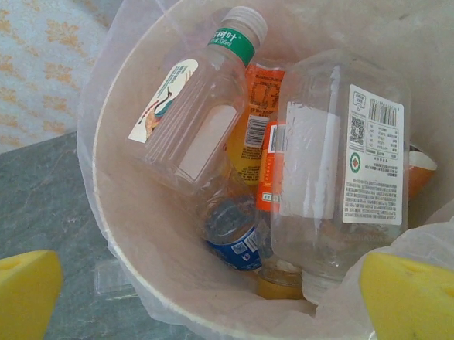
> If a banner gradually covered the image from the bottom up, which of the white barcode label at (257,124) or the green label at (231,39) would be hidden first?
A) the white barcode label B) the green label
A
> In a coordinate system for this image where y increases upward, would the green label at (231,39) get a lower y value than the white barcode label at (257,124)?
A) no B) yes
A
